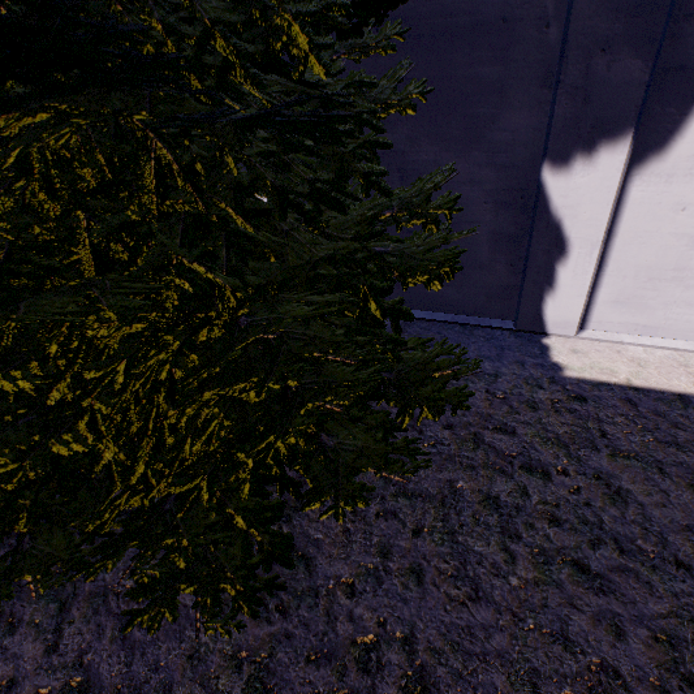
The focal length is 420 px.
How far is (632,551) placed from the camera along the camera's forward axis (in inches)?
155

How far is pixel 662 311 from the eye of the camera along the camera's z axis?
19.6 feet

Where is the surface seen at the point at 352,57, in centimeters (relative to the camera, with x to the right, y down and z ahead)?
(6, -276, 401)

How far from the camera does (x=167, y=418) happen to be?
3.60m

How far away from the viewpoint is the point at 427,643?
3588 mm

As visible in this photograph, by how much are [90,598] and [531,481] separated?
481 cm

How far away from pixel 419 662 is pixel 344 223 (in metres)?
4.11

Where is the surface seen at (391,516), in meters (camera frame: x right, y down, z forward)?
(0.50, 1.87, 4.56)

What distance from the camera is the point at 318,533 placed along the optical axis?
4.52 m

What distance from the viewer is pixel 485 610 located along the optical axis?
147 inches

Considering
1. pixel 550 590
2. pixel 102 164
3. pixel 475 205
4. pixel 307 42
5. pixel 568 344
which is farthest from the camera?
pixel 568 344

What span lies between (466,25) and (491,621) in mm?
6374

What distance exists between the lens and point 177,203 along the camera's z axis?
3191 mm

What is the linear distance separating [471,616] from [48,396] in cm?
410

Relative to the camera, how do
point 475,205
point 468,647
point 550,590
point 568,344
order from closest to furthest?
point 468,647
point 550,590
point 475,205
point 568,344

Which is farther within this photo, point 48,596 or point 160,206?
point 48,596

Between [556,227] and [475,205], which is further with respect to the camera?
[475,205]

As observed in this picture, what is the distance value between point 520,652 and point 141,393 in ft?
13.0

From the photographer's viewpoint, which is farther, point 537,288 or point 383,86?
point 537,288

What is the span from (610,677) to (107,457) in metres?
4.66

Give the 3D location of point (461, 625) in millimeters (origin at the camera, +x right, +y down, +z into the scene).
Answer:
(1036, 2500, 3658)

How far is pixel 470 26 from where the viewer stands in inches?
191

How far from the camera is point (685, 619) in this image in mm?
3454
